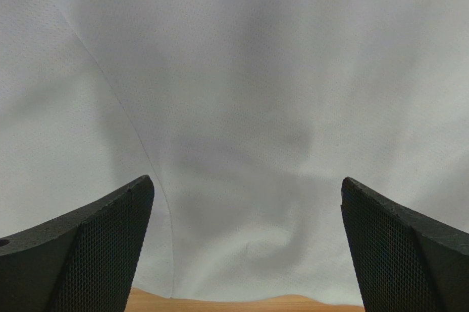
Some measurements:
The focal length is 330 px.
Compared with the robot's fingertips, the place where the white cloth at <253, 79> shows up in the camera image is higher.
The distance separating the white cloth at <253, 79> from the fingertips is 5.1 centimeters.
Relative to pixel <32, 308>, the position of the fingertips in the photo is higher.
